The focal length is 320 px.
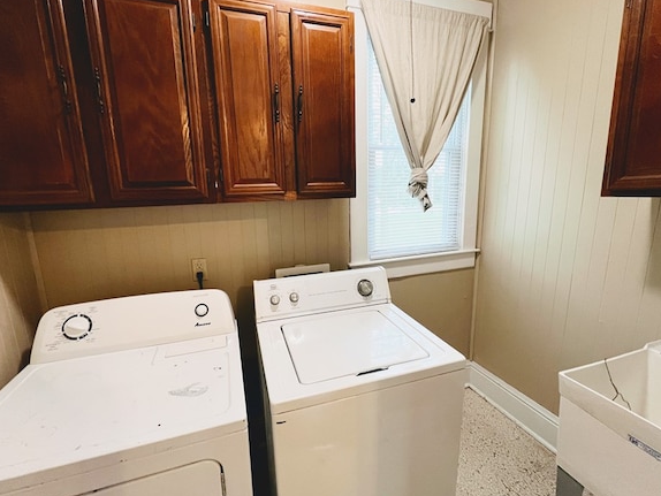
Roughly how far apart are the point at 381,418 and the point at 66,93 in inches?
61.7

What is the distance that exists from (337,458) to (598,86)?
6.40 ft

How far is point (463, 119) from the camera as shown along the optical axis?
2.07 m

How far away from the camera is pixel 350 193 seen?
1.55 metres

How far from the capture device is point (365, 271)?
1.68 metres

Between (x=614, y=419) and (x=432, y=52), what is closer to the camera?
(x=614, y=419)

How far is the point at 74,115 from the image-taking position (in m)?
1.11

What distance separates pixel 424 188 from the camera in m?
1.90

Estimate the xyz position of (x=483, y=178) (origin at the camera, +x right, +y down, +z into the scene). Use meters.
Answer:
(1.04, -0.47, 2.19)

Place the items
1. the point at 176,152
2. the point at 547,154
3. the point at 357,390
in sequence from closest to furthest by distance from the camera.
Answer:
the point at 357,390
the point at 176,152
the point at 547,154

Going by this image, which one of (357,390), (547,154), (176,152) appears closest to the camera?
(357,390)

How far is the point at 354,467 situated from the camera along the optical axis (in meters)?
1.08

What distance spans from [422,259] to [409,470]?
1244 millimetres

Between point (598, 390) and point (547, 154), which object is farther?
point (547, 154)

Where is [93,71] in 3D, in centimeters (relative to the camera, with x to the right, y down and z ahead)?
(-85, -63, 110)

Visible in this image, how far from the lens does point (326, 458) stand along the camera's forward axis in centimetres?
103

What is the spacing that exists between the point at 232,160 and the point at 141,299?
0.72 m

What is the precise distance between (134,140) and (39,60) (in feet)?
1.17

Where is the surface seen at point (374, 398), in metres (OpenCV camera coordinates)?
(0.14, 0.50, 1.05)

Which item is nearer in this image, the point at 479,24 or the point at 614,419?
the point at 614,419

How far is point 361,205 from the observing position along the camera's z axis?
6.21ft

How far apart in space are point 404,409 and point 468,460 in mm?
1017

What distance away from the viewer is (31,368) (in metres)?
1.13
